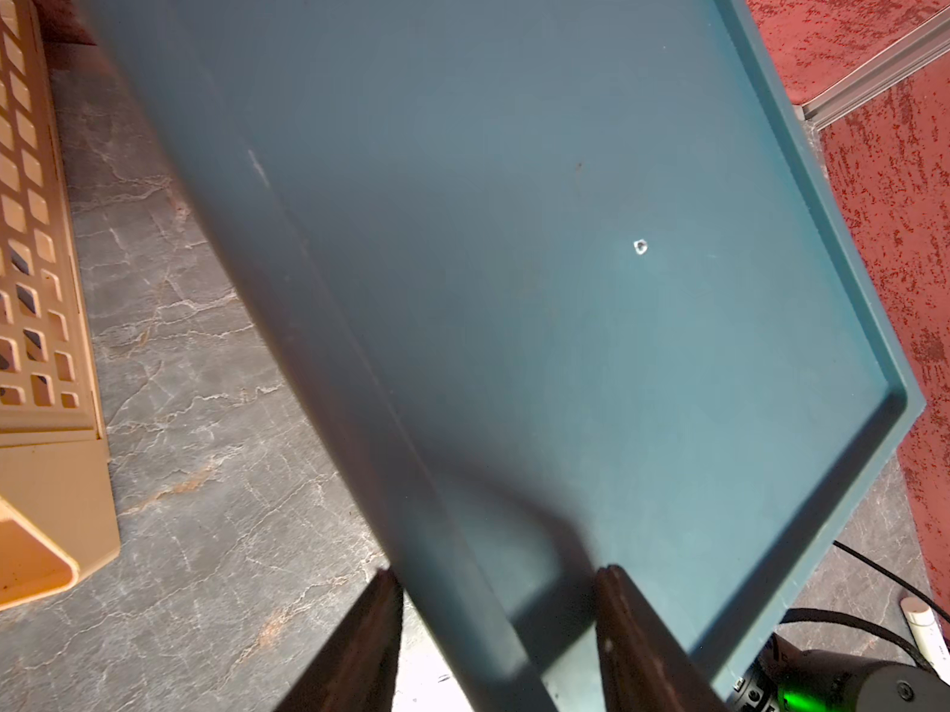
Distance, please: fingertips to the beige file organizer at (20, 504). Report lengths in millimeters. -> 207
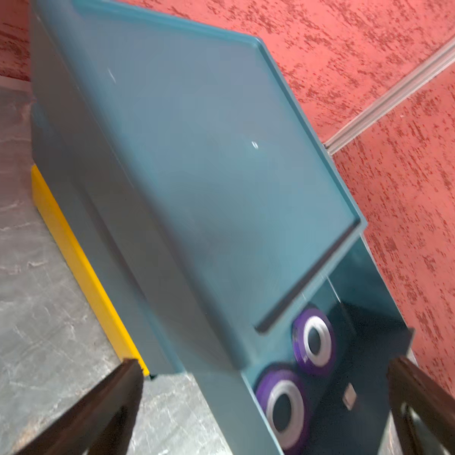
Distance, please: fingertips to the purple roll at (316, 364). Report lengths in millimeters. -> 161
